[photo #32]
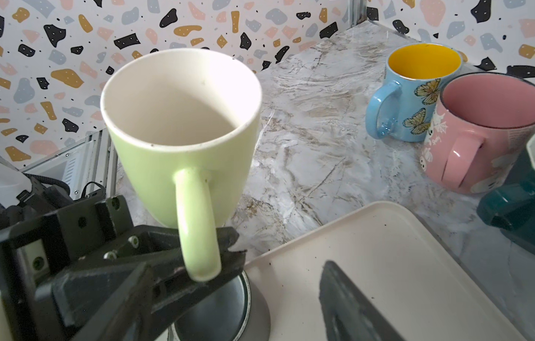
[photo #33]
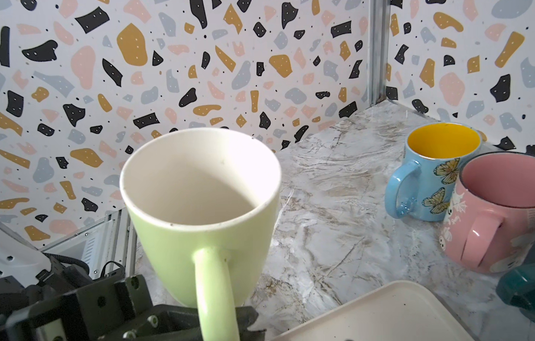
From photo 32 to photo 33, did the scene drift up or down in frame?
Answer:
Down
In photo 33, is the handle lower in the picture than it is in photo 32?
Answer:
Yes
